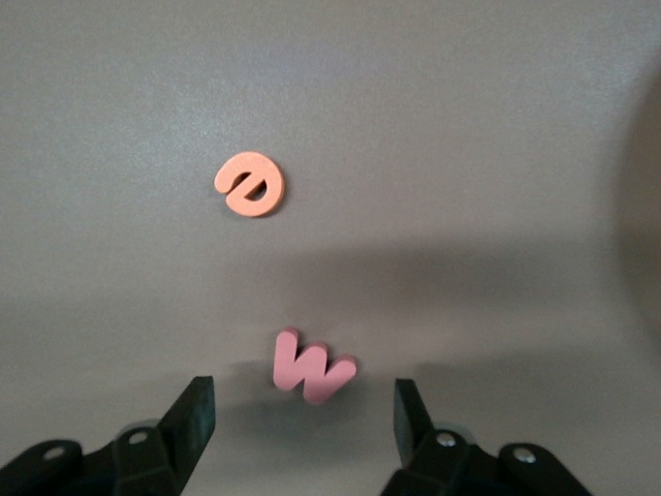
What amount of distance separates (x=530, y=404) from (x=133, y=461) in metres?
0.157

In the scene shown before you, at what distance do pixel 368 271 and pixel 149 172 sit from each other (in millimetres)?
101

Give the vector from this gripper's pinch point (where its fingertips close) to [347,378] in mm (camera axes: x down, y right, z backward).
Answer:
(-6, 17, -3)

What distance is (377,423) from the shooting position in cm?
17.7

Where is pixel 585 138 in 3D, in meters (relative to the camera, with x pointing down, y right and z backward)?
(-0.045, 0.103, -0.162)

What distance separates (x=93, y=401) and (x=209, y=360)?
0.057m

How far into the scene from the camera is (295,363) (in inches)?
6.55

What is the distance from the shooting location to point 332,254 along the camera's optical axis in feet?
0.555

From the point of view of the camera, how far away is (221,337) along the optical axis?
0.174 meters

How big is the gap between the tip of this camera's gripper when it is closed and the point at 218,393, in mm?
42

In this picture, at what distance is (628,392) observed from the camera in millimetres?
173

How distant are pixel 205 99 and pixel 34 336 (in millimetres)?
129

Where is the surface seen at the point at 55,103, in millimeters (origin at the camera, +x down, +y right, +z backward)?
(-61, -116, -165)

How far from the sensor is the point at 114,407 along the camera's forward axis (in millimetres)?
179

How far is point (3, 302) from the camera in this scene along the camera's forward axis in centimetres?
17.5

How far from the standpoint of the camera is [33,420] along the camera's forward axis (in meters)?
0.180

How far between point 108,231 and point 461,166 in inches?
5.96

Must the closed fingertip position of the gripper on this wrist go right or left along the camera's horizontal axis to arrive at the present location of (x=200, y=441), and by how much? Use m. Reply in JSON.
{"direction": "left", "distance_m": 0.036}

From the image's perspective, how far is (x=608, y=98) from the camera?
0.160 metres

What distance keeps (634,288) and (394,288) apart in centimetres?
10.2

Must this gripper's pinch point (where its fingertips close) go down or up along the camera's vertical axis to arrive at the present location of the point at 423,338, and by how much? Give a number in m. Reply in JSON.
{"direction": "up", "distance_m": 0.021}

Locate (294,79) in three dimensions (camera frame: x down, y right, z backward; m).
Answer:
(-0.069, -0.016, -0.162)
